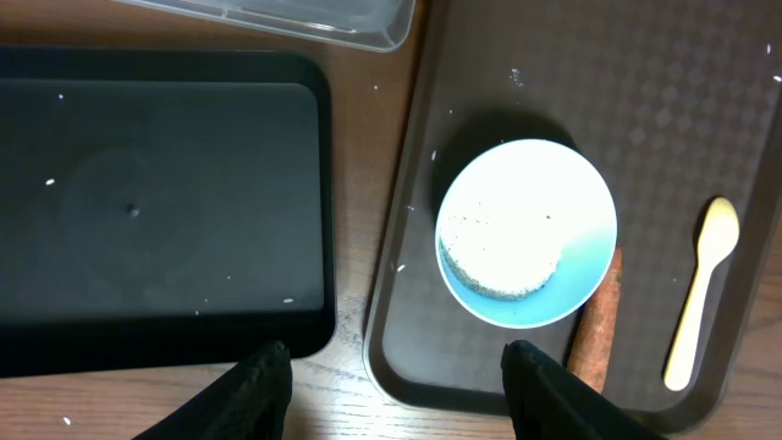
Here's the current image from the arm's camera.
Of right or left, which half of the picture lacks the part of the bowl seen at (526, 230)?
Left.
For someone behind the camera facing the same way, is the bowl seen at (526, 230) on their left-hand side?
No.
